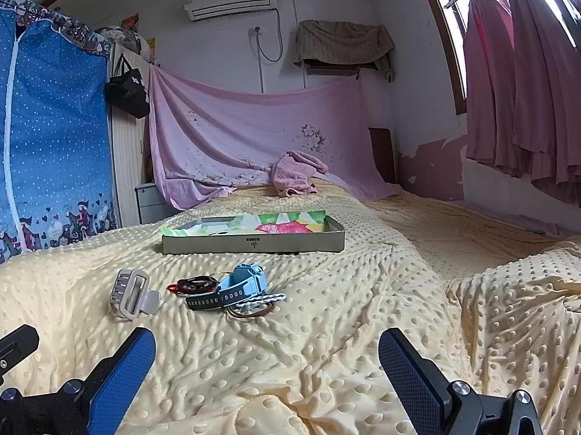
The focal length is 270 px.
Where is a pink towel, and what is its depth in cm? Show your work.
Pixel: (292, 174)
Edges: (271, 176), (328, 168)
Span in pixels = √((328 − 271)² + (176 − 168)²) = 58 px
True span ≈ 35.0 cm
Distance = focal length × true span / span in pixels = 270 × 35.0 / 58 = 162.9 cm
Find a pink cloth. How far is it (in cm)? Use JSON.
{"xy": [215, 141], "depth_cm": 175.6}
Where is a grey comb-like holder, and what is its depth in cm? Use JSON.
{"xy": [131, 295], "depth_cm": 28.6}
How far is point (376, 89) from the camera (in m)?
1.713
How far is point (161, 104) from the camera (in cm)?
170.0
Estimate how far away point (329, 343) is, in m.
0.232
